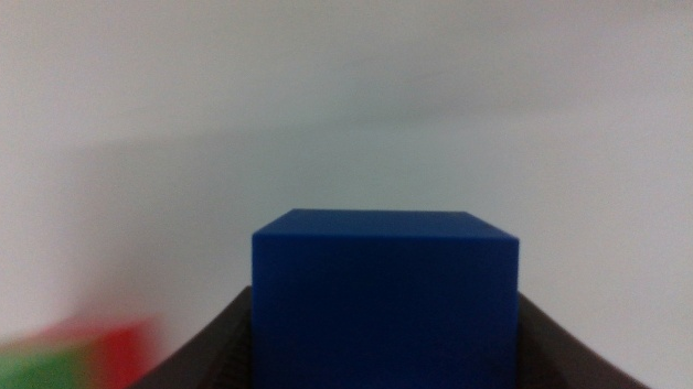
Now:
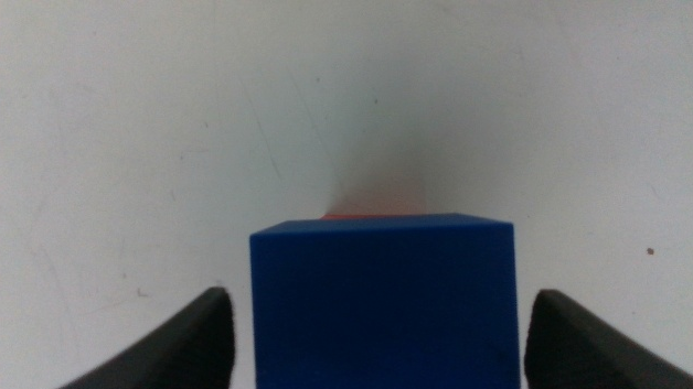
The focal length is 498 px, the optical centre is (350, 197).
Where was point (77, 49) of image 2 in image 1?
out of view
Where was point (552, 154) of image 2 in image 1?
hidden
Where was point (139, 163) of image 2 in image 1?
out of view
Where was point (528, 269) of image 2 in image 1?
hidden
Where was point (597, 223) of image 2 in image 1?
hidden
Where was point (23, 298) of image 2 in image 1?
out of view
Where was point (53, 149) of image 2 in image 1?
out of view
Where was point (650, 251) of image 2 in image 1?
hidden
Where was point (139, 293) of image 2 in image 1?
out of view
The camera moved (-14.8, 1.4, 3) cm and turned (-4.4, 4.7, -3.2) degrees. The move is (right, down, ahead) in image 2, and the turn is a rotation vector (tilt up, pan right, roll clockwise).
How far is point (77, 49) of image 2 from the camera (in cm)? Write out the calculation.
In image 1: out of view, so can't triangulate
Depth ≈ 23.5 cm
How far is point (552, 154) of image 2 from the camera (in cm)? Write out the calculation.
In image 1: hidden, so can't triangulate
Depth ≈ 24.0 cm
